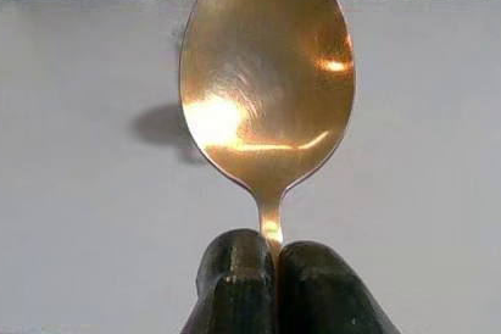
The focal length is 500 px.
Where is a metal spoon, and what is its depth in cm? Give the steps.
Pixel: (267, 50)
Endpoints: (183, 42), (344, 131)
Size in the image = sqrt((344 - 183)^2 + (131 - 42)^2) = 184 px
True size ≈ 4.5 cm
Depth = focal length * true size / size in the image = 500 * 4.5 / 184 = 12.2 cm
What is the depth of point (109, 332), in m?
0.226
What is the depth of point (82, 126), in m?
0.392
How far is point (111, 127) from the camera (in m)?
0.387
